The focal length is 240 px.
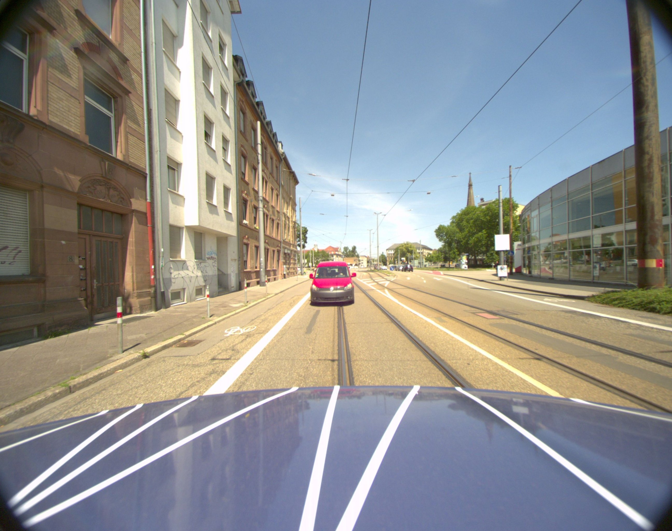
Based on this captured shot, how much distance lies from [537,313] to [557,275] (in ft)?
51.3

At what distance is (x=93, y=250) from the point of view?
22.6ft

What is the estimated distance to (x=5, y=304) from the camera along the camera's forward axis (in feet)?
15.7

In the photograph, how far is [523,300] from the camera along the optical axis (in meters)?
10.4

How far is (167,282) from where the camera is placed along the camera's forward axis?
30.4ft

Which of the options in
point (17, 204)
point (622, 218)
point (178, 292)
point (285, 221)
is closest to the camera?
point (17, 204)

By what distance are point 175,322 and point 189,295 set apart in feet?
11.8

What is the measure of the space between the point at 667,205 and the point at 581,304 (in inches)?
257

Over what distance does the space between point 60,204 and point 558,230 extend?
87.3ft

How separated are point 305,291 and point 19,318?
12.0 metres

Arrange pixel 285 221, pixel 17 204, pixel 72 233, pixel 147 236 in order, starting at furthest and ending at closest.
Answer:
pixel 285 221 > pixel 147 236 > pixel 72 233 > pixel 17 204

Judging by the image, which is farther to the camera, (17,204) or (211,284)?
(211,284)

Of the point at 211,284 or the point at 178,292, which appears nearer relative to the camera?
the point at 178,292

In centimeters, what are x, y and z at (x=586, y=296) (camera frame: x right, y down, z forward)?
(1089, 124, 1032)

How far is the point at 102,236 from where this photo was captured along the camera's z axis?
7.09m

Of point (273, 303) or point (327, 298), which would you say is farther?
point (273, 303)

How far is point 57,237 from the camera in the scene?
5650mm

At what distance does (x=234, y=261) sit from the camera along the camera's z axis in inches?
610

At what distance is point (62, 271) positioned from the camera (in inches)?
227

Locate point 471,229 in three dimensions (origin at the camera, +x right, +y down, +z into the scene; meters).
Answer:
(40.87, -11.69, 71.57)

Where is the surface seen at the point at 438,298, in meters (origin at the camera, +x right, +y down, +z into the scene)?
(4.83, 1.44, 11.32)

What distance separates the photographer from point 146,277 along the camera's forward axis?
27.1ft

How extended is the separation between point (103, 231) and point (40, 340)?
11.3 feet
